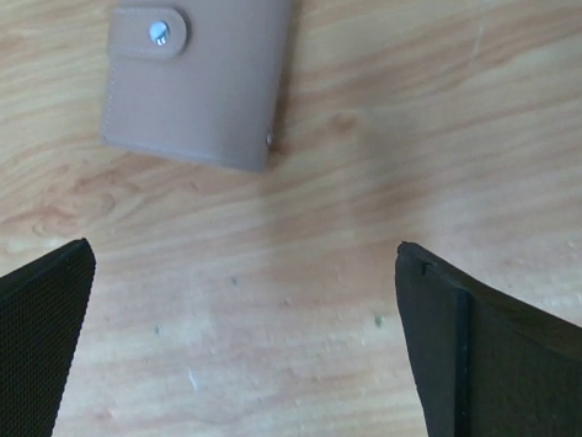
[request] Turned upside down by a half turn, would the image show the silver stud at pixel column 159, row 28 in its right half?
[reply] yes
[request] With columns numbered from the left edge, is the column shift that would bring the silver stud to the centre positive or negative?
[reply] positive
